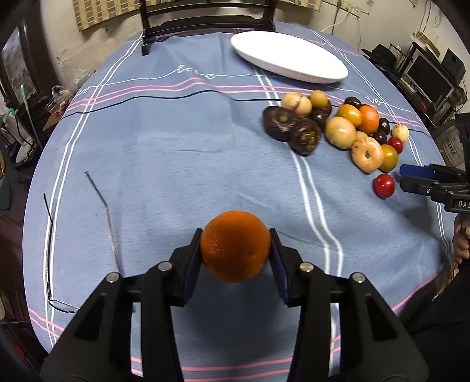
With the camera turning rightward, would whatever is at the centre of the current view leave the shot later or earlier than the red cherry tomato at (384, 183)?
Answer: Earlier
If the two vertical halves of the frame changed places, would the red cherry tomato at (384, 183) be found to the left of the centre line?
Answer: Yes
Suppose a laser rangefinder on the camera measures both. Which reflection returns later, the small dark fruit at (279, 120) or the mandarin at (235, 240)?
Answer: The small dark fruit
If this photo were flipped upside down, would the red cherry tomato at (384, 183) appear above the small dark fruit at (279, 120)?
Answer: Yes
